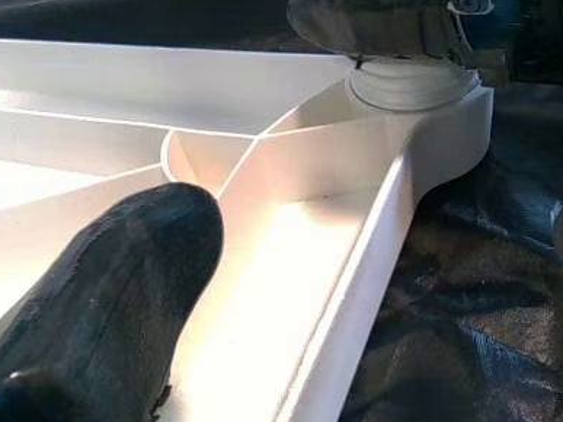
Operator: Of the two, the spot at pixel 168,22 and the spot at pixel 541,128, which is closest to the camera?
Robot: The spot at pixel 541,128.
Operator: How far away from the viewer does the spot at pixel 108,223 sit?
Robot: 7.9 cm.
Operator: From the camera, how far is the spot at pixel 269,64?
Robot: 23.9 cm.
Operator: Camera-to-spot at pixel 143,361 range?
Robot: 7.9 cm.
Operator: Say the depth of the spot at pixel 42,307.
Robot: 6.7 cm.
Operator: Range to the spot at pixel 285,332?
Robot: 17.0 cm.
